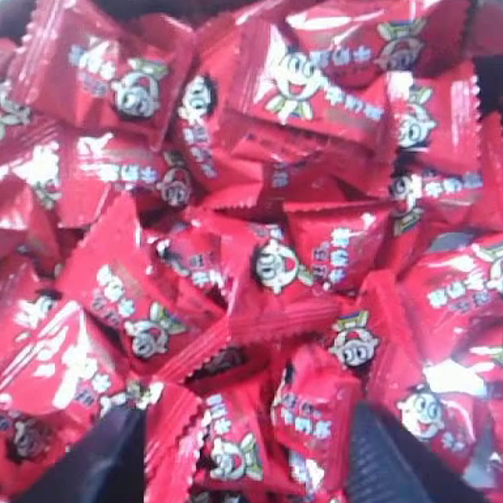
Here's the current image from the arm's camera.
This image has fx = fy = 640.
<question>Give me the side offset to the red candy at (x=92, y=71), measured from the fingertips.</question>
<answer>0.036 metres left.</answer>
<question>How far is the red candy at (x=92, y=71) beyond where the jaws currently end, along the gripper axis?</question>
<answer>0.060 metres.</answer>
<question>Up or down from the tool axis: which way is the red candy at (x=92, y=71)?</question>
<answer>Up.</answer>
